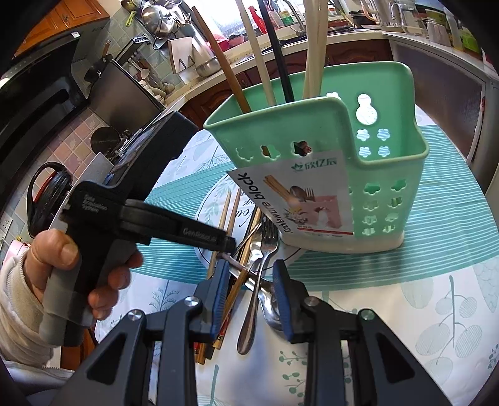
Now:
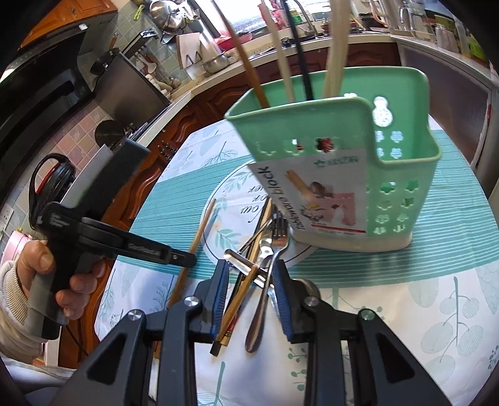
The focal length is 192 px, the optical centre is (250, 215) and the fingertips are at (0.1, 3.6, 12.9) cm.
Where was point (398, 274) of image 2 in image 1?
[390, 274]
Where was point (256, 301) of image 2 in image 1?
[247, 304]
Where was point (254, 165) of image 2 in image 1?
[234, 172]
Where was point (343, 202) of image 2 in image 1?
[325, 205]
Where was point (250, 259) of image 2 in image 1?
[241, 262]
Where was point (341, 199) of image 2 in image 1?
[323, 202]
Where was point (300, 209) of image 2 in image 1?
[284, 213]
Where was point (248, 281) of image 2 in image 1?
[238, 284]
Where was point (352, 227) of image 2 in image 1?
[338, 229]
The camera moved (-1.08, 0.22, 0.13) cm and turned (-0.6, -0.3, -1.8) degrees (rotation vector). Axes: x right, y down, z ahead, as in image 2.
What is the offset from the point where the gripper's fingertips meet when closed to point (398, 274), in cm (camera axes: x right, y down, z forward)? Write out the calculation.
Match in image 1: (390, 274)
Lens distortion: too large to triangulate
Depth: about 12.7 cm
Right of the camera: about 13.2 cm
Down from the camera: about 5.2 cm
Offset = (right, down, depth) - fingertips = (13.2, 5.2, 12.7) - (0.1, 3.6, 12.9) = (13.1, 1.6, -0.2) cm
Between the fingers? no
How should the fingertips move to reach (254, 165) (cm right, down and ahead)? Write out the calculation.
Match in image 1: (234, 172)
Lens distortion: small
Corrected for the turn = (234, 172) rotated by (0.6, 0.3, 1.8) degrees = (236, 169)
Shift in x = 236 - 254 = -18 px
Pixels from centre = 236 - 250 = -14 px
Depth = (focal length * move right - pixels from centre * move ahead) / shift = (192 * (-1.08) - (-14) * 0.13) / (-18) = (-207.36 - (-1.82)) / (-18) = -205.54 / (-18) = 11.4 cm
Right of the camera = (x - centre x) * depth / focal length = (254 - 250) * 11.4 / 192 = 0.2 cm
Down from the camera = (y - centre y) * depth / focal length = (165 - 215) * 11.4 / 192 = -3.0 cm
Offset = (right, down, depth) - fingertips = (0.2, -3.0, 11.4) - (0.1, 3.6, 12.9) = (0.1, -6.6, -1.5) cm
Between the fingers? no
